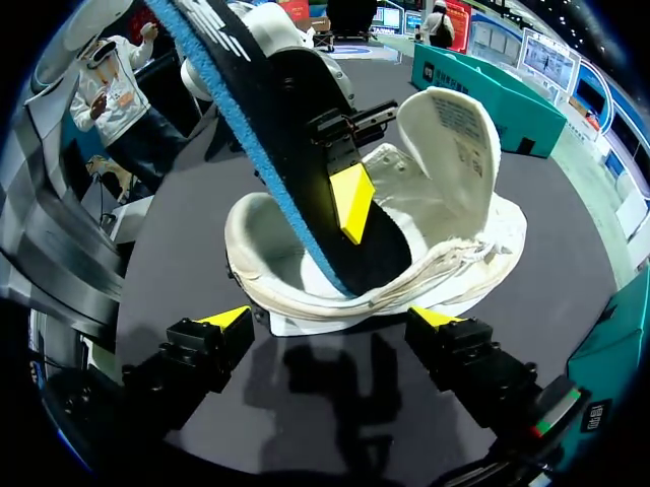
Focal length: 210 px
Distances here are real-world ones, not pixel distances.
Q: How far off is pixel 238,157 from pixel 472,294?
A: About 0.375 metres
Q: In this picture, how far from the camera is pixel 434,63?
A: About 0.358 metres
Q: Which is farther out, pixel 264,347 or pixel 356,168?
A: Pixel 264,347
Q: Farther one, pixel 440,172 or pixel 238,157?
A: Pixel 238,157
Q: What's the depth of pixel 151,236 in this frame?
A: About 0.250 metres
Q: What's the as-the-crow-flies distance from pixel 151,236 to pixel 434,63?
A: About 0.689 metres
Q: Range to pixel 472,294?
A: About 0.147 metres
